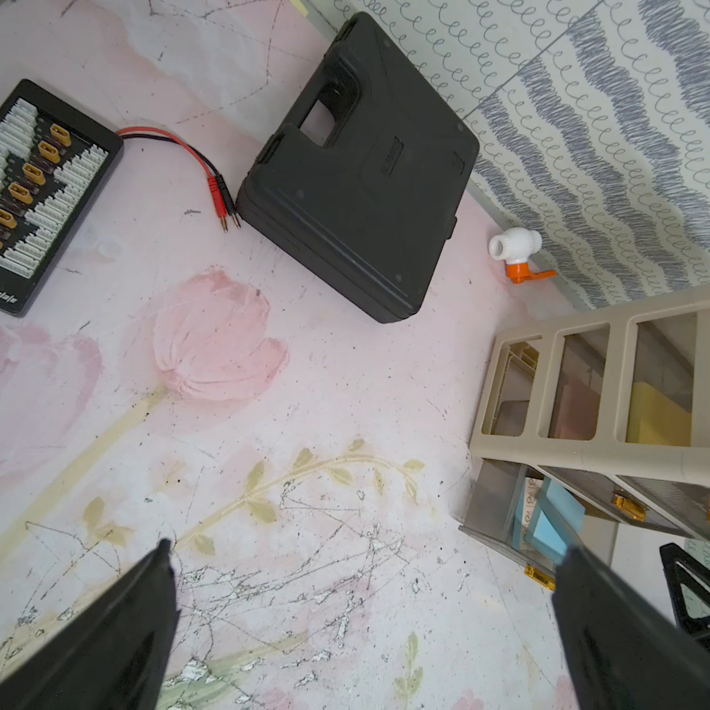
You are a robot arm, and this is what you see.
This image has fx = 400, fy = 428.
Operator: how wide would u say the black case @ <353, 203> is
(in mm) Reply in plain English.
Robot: Edge to edge, the black case @ <353, 203> spans 187 millimetres.
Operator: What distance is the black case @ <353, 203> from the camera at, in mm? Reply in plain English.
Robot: Seen from the camera, the black case @ <353, 203> lies at a depth of 350 millimetres.
